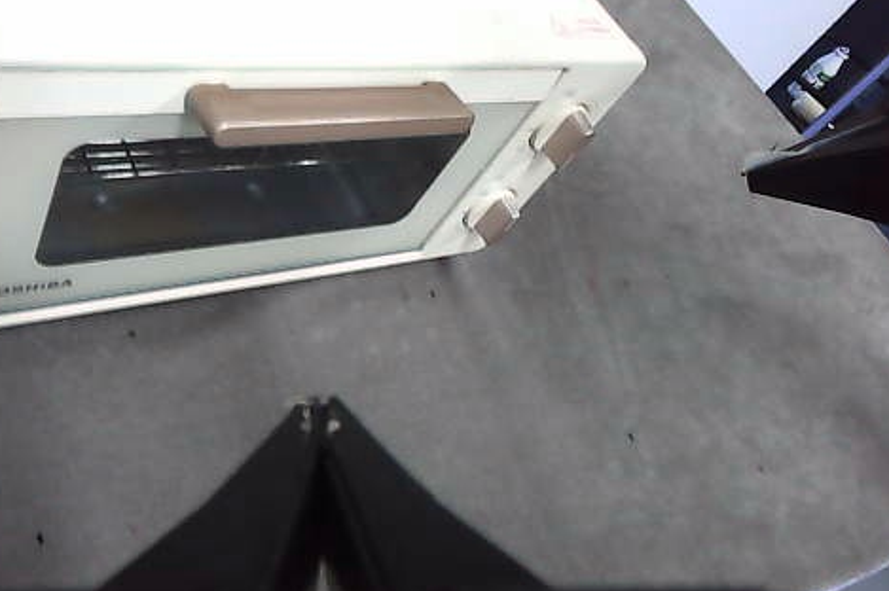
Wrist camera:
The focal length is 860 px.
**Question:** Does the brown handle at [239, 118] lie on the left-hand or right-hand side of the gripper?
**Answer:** left

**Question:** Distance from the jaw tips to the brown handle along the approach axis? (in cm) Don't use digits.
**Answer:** twenty-two centimetres

